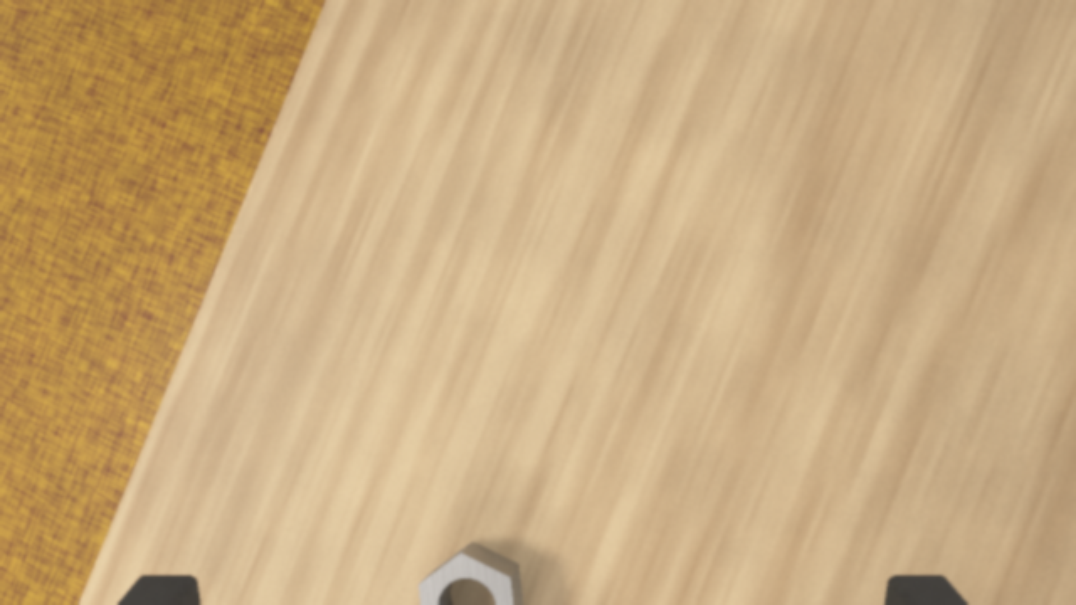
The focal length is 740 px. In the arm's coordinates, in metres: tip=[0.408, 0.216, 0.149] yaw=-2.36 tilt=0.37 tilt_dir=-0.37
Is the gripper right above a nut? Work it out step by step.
Nut: at (478, 567)
Going straight down, the gripper lands at: (601, 466)
Offset right in the picture ≈ -0.032 m
Offset up in the picture ≈ -0.026 m
Picture right, in the arm's axes = (cos(yaw), sin(yaw)) = (cos(-2.36), sin(-2.36)) = (-0.710, -0.704)
Picture up, in the arm's axes = (-sin(yaw), cos(yaw)) = (0.704, -0.710)
Move = offset right × picture right + offset up × picture up = -0.032 × (-0.710, -0.704) + (-0.026) × (0.704, -0.710) = (0.004, 0.041) m
Target = tip + move = (0.408, 0.216) + (0.004, 0.041) = (0.412, 0.257) m
Length of the move = √(0.004² + 0.041²) = 0.041 m
Lined up (within 0.02 m)? 0.041 ≥ 0.02, so no
